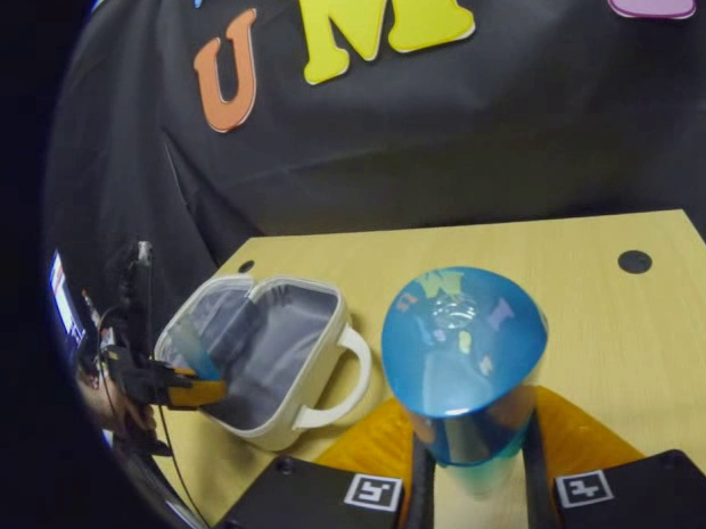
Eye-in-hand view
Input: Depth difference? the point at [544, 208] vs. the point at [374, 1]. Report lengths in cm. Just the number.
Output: 12.1
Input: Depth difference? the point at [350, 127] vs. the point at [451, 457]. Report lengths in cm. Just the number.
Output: 60.2
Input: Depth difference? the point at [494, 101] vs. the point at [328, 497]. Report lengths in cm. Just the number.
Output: 46.0
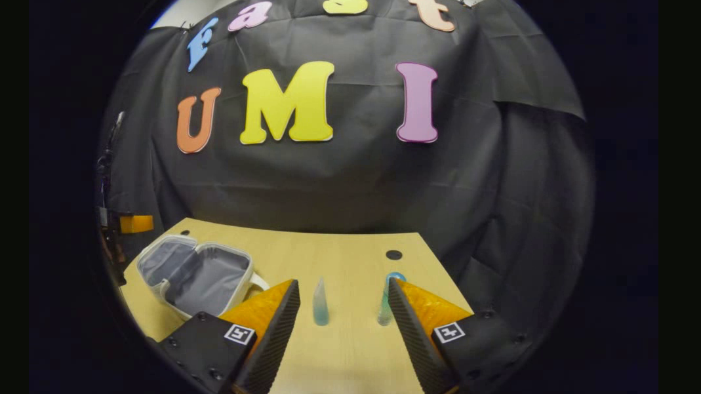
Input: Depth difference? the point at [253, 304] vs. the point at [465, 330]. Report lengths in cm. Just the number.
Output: 3.4
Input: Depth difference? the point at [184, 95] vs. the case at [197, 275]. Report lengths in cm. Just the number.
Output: 19.8
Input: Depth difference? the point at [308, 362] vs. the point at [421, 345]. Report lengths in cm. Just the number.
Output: 21.4
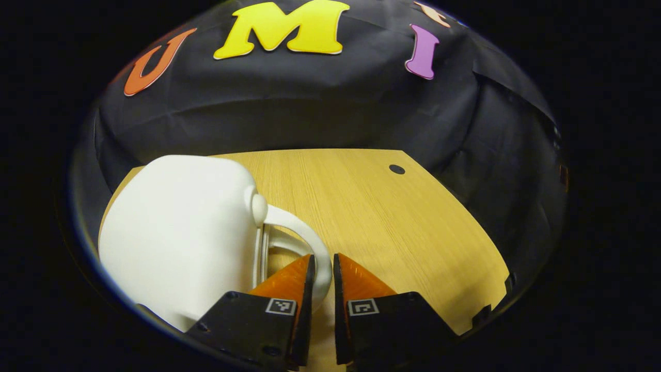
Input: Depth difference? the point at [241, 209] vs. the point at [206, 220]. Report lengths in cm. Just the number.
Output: 2.6
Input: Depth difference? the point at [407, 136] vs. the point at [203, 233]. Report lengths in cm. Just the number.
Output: 44.5
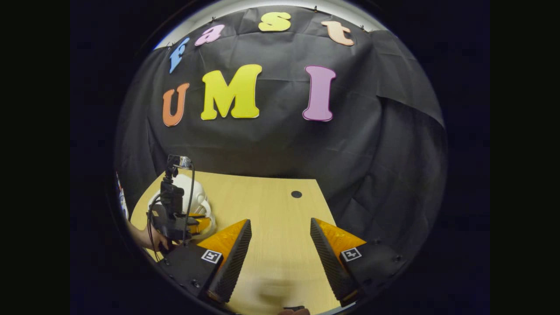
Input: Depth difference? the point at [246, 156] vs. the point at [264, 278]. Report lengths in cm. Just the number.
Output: 47.0
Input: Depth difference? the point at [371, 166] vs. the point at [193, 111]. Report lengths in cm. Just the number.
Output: 16.5
